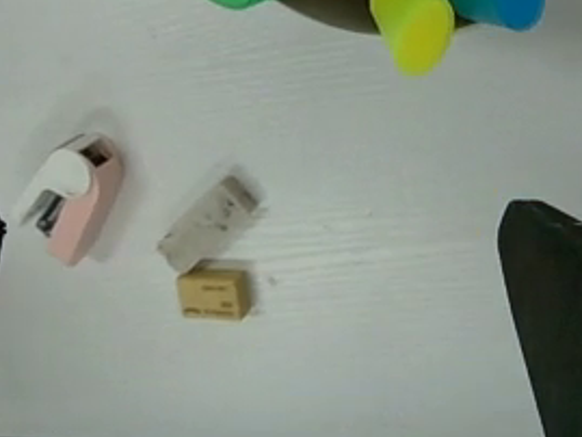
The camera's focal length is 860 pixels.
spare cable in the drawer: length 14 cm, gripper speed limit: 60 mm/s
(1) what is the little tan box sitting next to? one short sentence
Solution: The tan box is next to the worn pale block.
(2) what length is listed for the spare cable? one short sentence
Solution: The spare cable is listed as 14 cm long.
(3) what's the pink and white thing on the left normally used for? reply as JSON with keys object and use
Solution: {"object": "stapler", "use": "fastening sheets of paper together"}
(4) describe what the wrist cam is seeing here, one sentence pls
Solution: A white tabletop seen from above with a small pink and white stapler, a worn pale block, a small tan box, some colourful rounded ends at the top edge and a dark shape at the right.
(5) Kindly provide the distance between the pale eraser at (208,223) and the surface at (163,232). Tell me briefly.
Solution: roughly 3.5 cm
